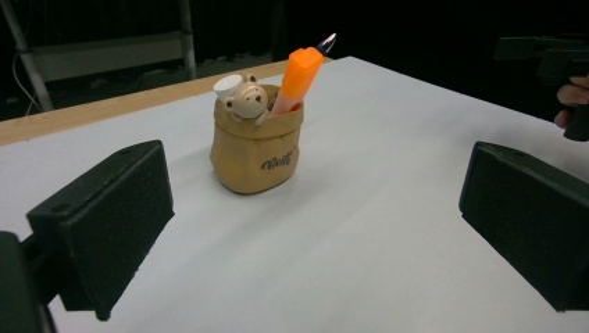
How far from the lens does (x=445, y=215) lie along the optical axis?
0.926 feet

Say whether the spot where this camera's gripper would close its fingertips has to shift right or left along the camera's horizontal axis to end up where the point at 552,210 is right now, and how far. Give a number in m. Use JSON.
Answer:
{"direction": "right", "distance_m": 0.046}

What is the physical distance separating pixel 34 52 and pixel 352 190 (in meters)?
1.61

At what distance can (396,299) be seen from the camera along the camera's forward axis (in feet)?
0.68

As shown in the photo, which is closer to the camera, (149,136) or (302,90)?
(302,90)

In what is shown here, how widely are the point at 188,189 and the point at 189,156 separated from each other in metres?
0.06

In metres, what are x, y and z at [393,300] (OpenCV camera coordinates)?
(0.069, 0.093, 0.205)

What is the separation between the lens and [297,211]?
0.877 ft

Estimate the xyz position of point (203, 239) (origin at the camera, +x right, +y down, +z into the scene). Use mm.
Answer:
(-69, 57, 232)

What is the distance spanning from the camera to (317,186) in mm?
299

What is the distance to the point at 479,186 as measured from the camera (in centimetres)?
8.5

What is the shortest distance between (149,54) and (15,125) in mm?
1443

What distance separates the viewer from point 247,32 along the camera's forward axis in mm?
2572

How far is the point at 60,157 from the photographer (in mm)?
295

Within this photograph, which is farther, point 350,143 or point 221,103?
point 350,143

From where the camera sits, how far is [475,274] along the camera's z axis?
230 millimetres

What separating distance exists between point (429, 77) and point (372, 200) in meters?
0.80

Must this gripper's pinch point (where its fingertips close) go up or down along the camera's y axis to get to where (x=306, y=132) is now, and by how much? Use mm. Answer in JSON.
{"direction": "up", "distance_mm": 49}

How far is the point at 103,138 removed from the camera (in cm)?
33.0

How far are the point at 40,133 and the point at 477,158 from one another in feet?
1.45

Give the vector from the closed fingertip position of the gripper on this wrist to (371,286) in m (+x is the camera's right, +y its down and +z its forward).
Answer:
(0.045, 0.079, 0.100)

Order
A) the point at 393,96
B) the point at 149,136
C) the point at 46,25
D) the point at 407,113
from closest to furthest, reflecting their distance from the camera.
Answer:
the point at 149,136
the point at 407,113
the point at 393,96
the point at 46,25

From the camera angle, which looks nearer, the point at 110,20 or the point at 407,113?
the point at 407,113

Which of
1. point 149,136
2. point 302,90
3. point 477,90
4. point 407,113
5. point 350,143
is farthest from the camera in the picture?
point 477,90

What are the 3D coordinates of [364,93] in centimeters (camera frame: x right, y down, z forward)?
(12.3, -12.4, 51.8)

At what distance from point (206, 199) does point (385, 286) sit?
0.537ft

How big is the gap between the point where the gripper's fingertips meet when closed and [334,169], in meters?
0.22
